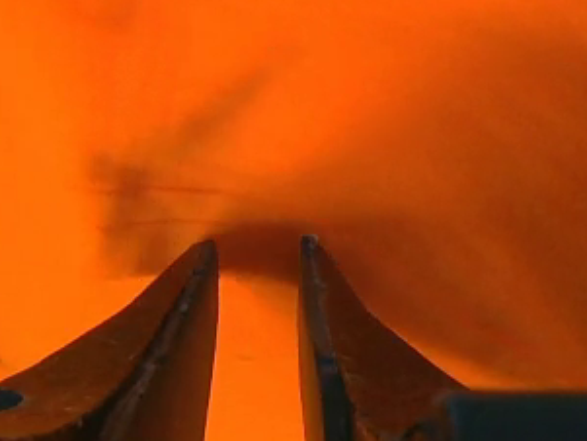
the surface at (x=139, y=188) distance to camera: 0.156 m
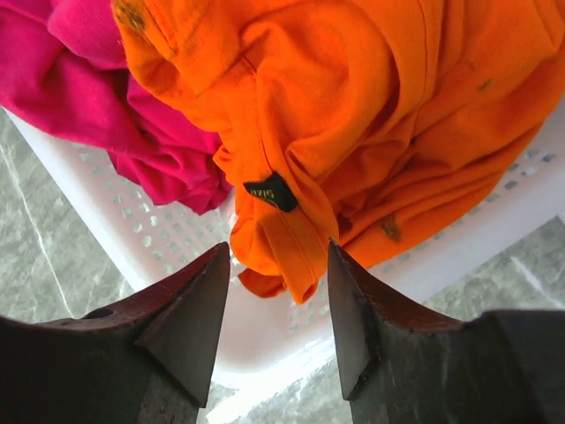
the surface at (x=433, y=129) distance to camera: 0.156 m
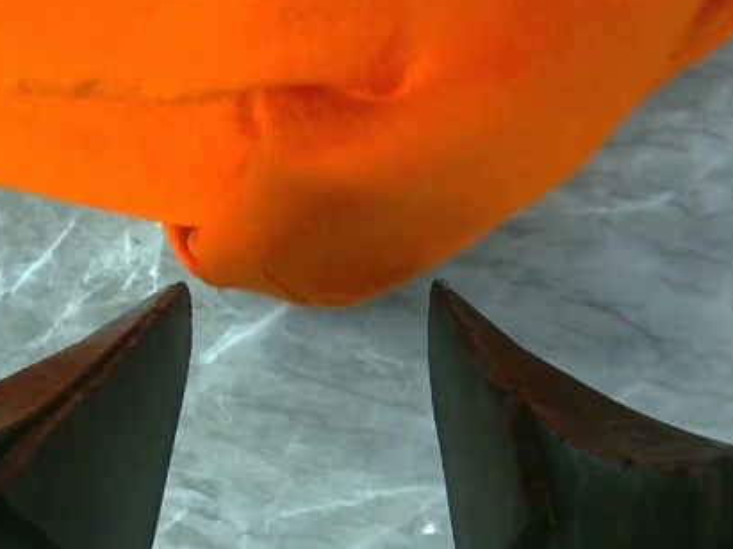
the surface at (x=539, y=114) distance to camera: 0.107 m
